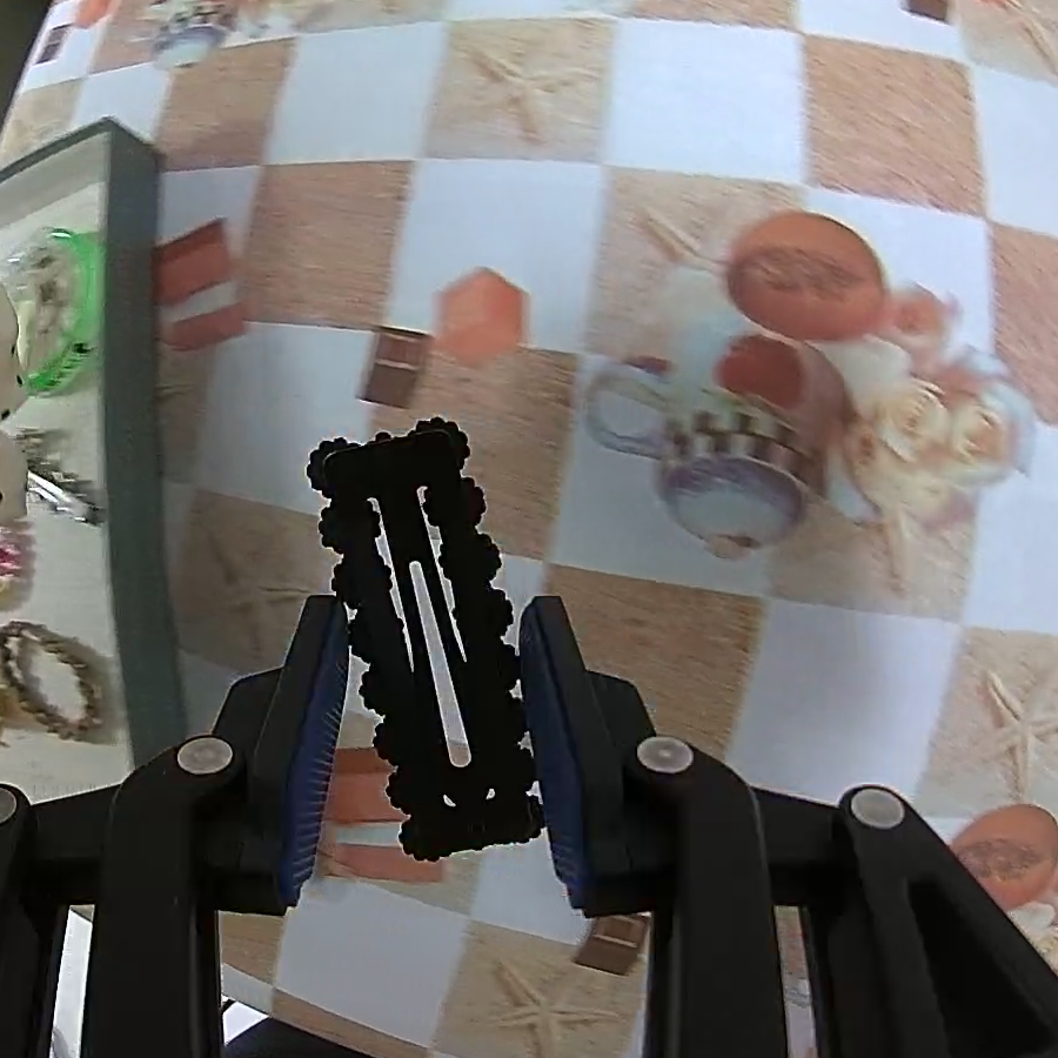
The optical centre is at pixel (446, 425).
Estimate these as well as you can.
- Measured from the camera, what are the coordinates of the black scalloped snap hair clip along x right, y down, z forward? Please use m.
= (-0.004, 0.009, 0.126)
